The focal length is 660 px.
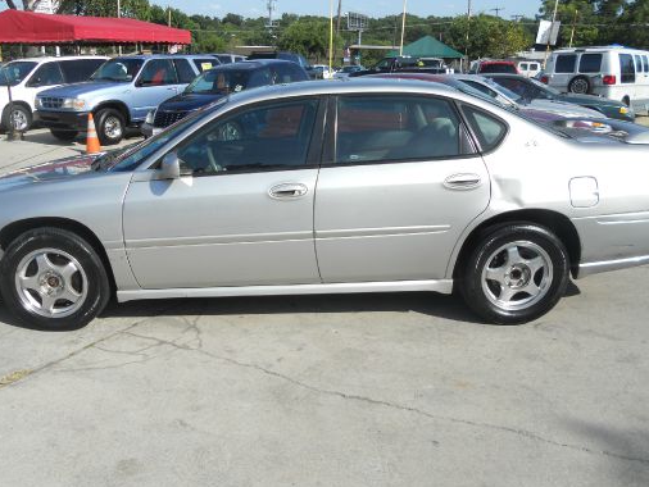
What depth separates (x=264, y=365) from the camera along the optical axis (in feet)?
12.7

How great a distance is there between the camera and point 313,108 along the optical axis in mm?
4243

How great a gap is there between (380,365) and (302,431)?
0.81m

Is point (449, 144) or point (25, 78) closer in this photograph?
point (449, 144)

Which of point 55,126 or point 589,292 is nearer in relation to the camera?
point 589,292

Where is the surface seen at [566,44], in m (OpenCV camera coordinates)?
(26.43, -21.83, 72.28)

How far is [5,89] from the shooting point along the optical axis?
48.8 ft

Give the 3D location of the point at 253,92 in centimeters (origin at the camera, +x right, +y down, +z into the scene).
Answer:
(-48, -102, 440)

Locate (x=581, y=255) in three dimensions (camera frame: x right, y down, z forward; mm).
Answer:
(1675, 78, 4351)

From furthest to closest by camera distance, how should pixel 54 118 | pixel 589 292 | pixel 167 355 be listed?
pixel 54 118, pixel 589 292, pixel 167 355

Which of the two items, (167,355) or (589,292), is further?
(589,292)

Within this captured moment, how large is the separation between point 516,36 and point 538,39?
4062 cm

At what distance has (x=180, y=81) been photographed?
14.1m

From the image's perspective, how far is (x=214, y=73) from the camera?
1168 cm

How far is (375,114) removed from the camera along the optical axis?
4275 mm

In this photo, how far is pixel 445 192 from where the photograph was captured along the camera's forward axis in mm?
4133

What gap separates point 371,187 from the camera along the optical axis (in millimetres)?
4080

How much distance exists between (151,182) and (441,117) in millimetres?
1907

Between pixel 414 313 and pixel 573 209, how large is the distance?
4.10 feet

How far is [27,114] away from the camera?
14804mm

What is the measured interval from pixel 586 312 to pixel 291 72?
878 centimetres

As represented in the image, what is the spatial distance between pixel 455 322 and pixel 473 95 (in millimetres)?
1526

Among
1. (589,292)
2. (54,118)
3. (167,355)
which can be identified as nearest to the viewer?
(167,355)
